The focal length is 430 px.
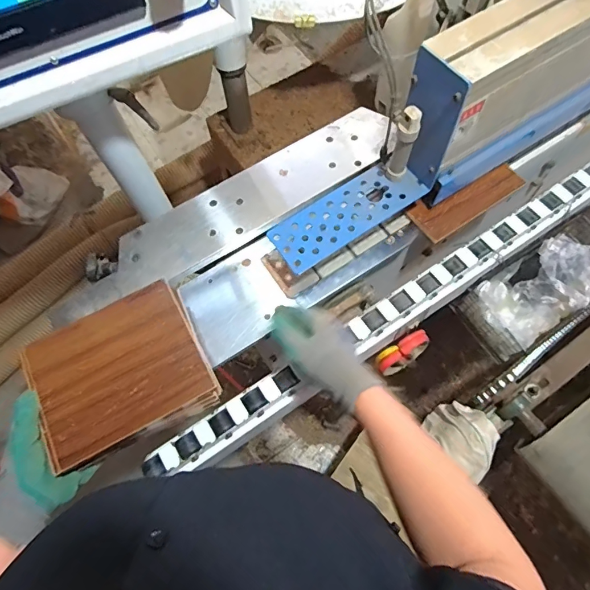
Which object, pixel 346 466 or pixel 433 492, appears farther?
pixel 346 466

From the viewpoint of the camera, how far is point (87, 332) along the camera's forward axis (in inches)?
20.50

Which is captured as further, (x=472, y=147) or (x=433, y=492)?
(x=472, y=147)

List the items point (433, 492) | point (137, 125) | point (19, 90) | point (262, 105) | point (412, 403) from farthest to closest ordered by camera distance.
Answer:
point (137, 125) > point (412, 403) > point (262, 105) > point (19, 90) > point (433, 492)

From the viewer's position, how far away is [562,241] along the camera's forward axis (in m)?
0.742

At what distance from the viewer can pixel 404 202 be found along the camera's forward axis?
604 millimetres

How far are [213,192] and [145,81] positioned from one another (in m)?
2.024

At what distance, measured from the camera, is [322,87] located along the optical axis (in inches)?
48.44

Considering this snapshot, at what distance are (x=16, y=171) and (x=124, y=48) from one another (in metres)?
1.604

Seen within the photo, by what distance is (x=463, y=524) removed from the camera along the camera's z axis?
1.210 feet

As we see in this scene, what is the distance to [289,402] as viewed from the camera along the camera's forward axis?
59.1cm

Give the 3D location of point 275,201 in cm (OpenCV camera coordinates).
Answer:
(-2.9, -14.3, 65.8)

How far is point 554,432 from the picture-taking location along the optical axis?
74.5 cm

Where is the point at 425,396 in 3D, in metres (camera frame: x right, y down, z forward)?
(0.448, 0.348, 1.478)

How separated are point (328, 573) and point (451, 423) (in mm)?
682

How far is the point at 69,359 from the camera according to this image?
1.662 ft

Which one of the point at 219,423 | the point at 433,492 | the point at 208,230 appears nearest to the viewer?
the point at 433,492

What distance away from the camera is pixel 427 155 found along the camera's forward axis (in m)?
0.555

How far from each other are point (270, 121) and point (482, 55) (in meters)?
0.847

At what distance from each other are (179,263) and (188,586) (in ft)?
1.485

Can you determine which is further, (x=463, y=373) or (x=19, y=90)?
(x=463, y=373)

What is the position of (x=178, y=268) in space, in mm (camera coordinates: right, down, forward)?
(-168, -38, 620)

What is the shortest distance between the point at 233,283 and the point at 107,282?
475 mm
